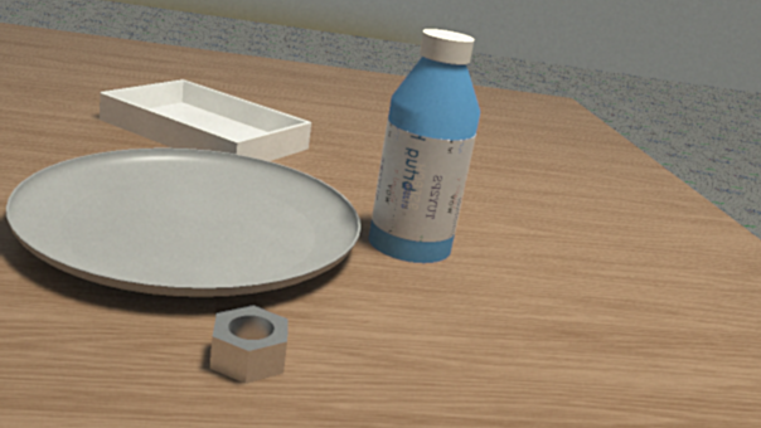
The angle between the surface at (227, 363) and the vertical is 0 deg.
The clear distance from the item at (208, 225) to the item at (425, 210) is 0.9 cm.
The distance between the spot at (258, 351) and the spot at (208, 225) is 15.3 cm.
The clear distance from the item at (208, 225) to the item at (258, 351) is 2.0 cm.
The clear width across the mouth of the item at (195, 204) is 19.5 cm.
